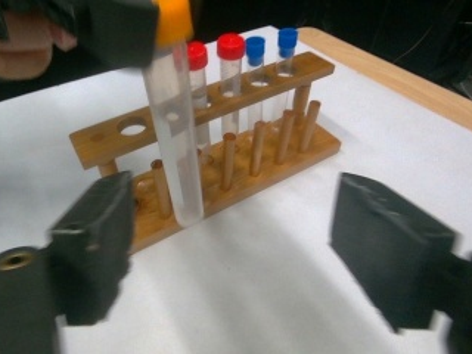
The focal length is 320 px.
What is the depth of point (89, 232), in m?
0.067
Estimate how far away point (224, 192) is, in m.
0.285
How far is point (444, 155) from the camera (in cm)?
32.7
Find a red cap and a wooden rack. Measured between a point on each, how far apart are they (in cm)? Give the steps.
Red cap: pixel (230, 43), depth ≈ 22.9 cm
Wooden rack: pixel (251, 170), depth ≈ 29.3 cm
Difference in the image plane ≈ 9.3 cm
Depth difference = 29.3 - 22.9 = 6.4 cm
Distance = √(difference in the image plane² + depth difference²) = √(9.3² + 6.4²) = 11.3 cm
